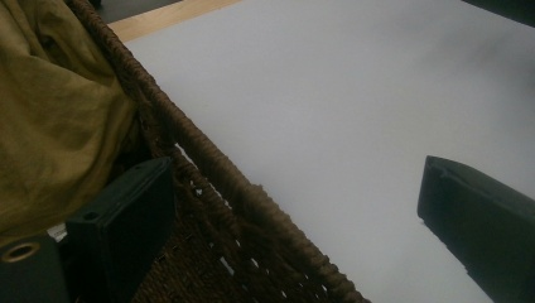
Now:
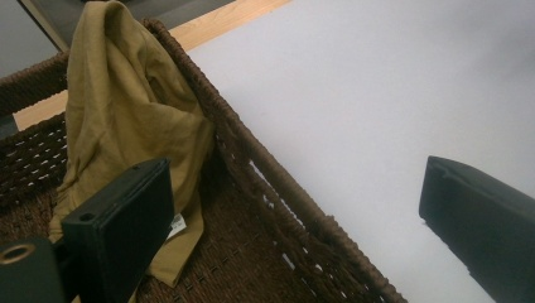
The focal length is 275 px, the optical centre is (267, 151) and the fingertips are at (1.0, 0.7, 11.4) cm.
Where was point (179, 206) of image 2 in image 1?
[85, 199]
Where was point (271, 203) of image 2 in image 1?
[199, 190]
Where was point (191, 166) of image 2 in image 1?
[100, 148]
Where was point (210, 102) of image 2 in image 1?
[127, 74]
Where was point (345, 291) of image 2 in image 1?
[283, 287]
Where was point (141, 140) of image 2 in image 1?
[24, 110]
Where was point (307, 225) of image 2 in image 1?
[235, 206]
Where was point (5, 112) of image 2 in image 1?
out of view
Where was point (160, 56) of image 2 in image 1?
[58, 9]
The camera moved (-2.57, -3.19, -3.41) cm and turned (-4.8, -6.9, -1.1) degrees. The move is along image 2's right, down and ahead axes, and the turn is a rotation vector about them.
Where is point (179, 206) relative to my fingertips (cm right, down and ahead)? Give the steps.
Same point in image 1: (85, 199)
Lens distortion: small
With the camera's turn undone = (85, 199) rotated by (4.8, 6.9, 1.1) degrees = (130, 170)
Disparity in x = 130 - 179 = -49 px
Pixels from centre = 130 - 267 = -137 px
Depth = (focal length * move right - pixels from centre * move ahead) / disparity = (275 * (-2.57) - (-137) * (-3.41)) / (-49) = (-706.75 - 467.17) / (-49) = -1173.92 / (-49) = 24.0 cm
Right of the camera = (x - centre x) * depth / focal length = (179 - 267) * 24.0 / 275 = -7.7 cm
Down from the camera = (y - centre y) * depth / focal length = (206 - 151) * 24.0 / 275 = 4.8 cm
From the fingertips = (right, down, depth) - fingertips = (-7.7, 4.8, 24.0) - (1.0, 0.7, 11.4) = (-8.7, 4.1, 12.6) cm
Between the fingers? no
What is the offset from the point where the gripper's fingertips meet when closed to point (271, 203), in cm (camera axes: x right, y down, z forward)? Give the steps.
Same point in image 1: (199, 190)
Lens distortion: small
With the camera's turn undone = (199, 190) rotated by (4.8, 6.9, 1.1) degrees = (233, 165)
Disparity in x = 233 - 271 = -38 px
Pixels from centre = 233 - 267 = -34 px
Depth = (focal length * move right - pixels from centre * move ahead) / disparity = (275 * (-2.57) - (-34) * (-3.41)) / (-38) = (-706.75 - 115.94) / (-38) = -822.69 / (-38) = 21.6 cm
Right of the camera = (x - centre x) * depth / focal length = (271 - 267) * 21.6 / 275 = 0.3 cm
Down from the camera = (y - centre y) * depth / focal length = (203 - 151) * 21.6 / 275 = 4.1 cm
From the fingertips = (right, down, depth) - fingertips = (0.3, 4.1, 21.6) - (1.0, 0.7, 11.4) = (-0.7, 3.4, 10.2) cm
Between the fingers? no
